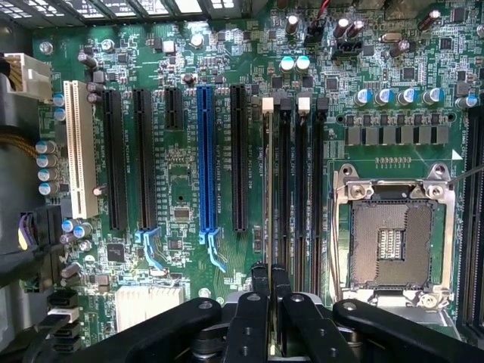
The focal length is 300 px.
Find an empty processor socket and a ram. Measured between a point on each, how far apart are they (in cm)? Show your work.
Empty processor socket: pixel (393, 242), depth ≈ 18.8 cm
Ram: pixel (268, 182), depth ≈ 18.5 cm
Gap in the image plane ≈ 8.8 cm
Depth gap = 18.8 - 18.5 = 0.3 cm
Straight-line distance = sqrt(gap in the image plane^2 + depth gap^2) = sqrt(8.8^2 + 0.3^2) = 8.8 cm
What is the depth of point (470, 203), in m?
0.18
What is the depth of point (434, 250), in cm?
18.7
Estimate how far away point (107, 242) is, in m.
0.20
